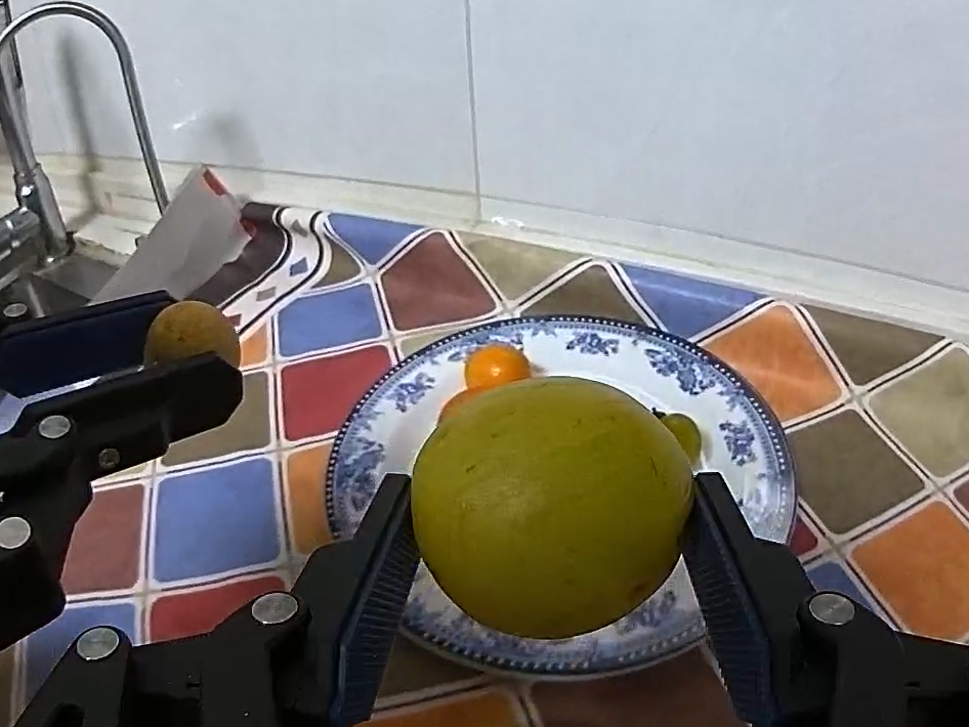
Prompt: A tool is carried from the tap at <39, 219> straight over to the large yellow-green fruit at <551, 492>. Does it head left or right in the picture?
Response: right

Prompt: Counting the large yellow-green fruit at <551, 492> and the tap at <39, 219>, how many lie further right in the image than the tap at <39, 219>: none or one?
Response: one

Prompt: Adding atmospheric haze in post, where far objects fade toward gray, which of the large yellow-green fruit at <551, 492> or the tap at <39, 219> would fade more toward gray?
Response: the tap

